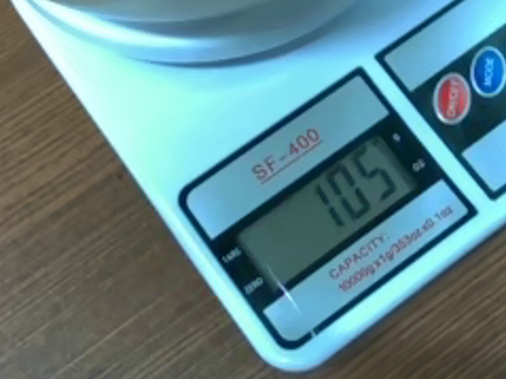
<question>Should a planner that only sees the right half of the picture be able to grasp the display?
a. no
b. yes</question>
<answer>b</answer>
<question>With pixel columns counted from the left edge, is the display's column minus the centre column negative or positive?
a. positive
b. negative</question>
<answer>a</answer>
